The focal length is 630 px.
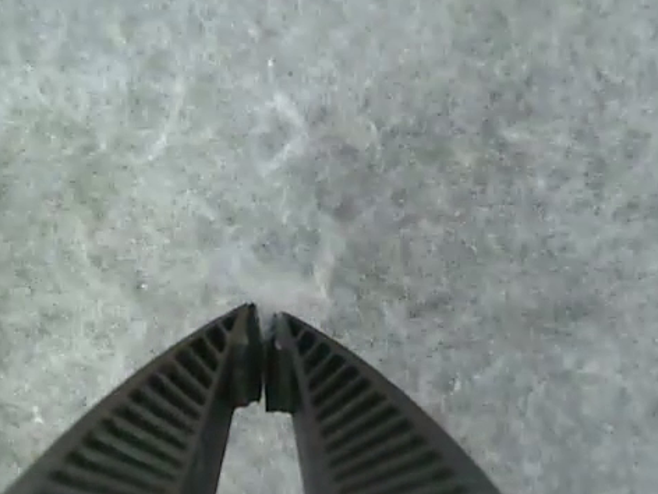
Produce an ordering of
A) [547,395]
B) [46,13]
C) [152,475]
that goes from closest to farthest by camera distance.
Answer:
1. [152,475]
2. [547,395]
3. [46,13]

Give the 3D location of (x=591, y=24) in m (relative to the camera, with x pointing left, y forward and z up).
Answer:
(-0.073, 0.175, 0.062)

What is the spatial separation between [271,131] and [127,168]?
44mm

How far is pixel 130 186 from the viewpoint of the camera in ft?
0.595

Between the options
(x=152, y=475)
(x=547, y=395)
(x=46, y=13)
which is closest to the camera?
(x=152, y=475)

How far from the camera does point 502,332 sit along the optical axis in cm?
17.0

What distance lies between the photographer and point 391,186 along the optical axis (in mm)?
175

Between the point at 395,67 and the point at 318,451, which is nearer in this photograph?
the point at 318,451

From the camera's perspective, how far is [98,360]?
17.9cm

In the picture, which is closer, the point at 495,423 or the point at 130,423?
the point at 130,423

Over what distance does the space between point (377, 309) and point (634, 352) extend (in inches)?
2.64

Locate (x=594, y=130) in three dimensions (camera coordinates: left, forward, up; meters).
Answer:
(-0.072, 0.172, 0.032)

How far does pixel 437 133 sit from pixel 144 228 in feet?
0.288

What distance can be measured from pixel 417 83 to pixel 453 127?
0.016 m

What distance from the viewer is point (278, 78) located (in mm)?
180

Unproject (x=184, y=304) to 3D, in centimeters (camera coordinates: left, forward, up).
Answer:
(4.1, 17.7, -1.6)

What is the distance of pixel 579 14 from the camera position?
175 mm

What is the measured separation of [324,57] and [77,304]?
0.330ft

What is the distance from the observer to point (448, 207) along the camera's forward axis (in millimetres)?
173

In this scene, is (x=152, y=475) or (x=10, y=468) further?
(x=10, y=468)

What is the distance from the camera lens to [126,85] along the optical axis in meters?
0.184

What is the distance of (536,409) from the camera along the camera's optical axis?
167 millimetres
